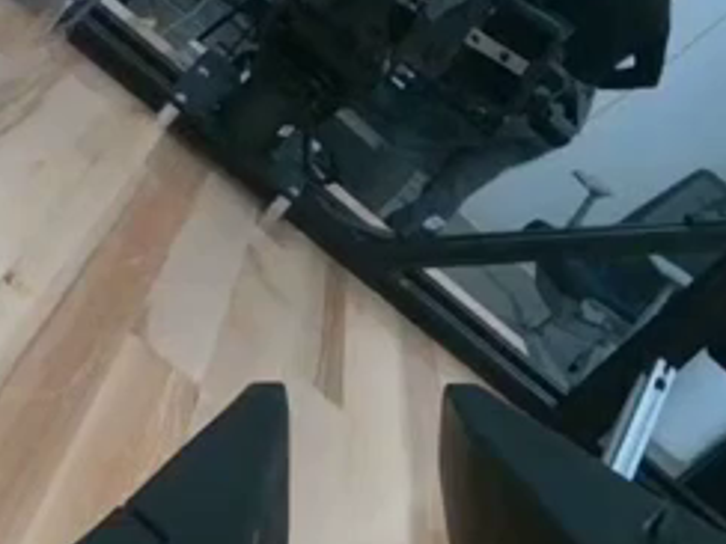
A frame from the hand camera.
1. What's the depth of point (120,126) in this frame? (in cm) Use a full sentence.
In this image, the depth of point (120,126) is roughly 65.8 cm.
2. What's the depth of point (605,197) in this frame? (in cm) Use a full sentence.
In this image, the depth of point (605,197) is roughly 426.3 cm.
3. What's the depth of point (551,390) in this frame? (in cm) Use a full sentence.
In this image, the depth of point (551,390) is roughly 84.8 cm.
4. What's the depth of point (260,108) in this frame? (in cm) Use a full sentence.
In this image, the depth of point (260,108) is roughly 73.5 cm.
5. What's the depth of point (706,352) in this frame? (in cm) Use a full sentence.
In this image, the depth of point (706,352) is roughly 82.9 cm.
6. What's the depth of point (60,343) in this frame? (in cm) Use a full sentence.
In this image, the depth of point (60,343) is roughly 41.3 cm.
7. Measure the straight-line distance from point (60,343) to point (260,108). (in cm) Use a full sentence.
The distance separating point (60,343) and point (260,108) is roughly 36.2 cm.
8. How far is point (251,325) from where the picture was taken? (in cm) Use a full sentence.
The camera depth at point (251,325) is 56.6 cm.
